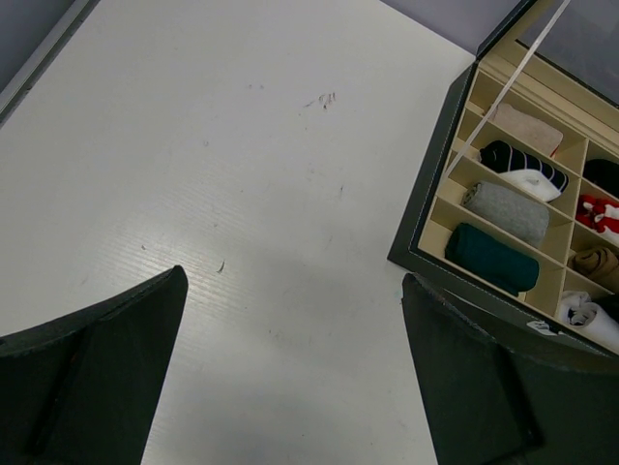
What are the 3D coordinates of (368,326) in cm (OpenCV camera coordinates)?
(5.9, 8.9, 36.6)

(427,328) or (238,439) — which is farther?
(238,439)

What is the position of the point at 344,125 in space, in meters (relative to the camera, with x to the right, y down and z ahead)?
(0.040, -0.119, 0.411)

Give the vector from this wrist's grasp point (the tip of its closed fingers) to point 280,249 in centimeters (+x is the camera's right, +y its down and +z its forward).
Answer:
(-2.1, -0.4, 21.1)

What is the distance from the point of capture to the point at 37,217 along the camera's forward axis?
1.022ft

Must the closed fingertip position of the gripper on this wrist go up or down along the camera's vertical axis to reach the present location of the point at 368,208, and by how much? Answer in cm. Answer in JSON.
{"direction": "up", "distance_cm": 4.5}

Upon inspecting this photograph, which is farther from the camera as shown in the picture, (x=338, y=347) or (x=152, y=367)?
(x=338, y=347)

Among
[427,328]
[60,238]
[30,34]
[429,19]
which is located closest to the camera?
[427,328]

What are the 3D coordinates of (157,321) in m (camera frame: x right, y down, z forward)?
(-0.049, 0.028, 0.122)

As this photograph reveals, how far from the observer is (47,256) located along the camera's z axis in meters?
0.307

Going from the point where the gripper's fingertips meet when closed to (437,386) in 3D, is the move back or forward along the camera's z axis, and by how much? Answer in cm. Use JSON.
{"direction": "back", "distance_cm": 4.1}

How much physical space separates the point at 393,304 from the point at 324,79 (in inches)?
9.95

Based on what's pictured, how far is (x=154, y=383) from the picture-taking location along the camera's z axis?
0.395 feet

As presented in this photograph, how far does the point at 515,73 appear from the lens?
330 mm

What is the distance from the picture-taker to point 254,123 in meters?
0.383

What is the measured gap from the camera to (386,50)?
449 mm

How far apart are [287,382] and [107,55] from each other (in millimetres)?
350

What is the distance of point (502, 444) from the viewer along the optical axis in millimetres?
73

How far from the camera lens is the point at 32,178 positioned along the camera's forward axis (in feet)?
1.042

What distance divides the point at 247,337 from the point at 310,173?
171 mm

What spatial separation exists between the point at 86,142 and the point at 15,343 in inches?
12.31

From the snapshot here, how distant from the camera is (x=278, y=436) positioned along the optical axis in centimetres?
32.2

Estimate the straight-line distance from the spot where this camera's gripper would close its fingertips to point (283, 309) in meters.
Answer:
0.206

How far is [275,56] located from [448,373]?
15.36 inches

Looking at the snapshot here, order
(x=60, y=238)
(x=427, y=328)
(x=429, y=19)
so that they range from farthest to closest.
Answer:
(x=429, y=19)
(x=60, y=238)
(x=427, y=328)

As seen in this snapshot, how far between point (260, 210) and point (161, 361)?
0.247 metres

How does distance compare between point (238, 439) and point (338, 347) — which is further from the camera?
point (338, 347)
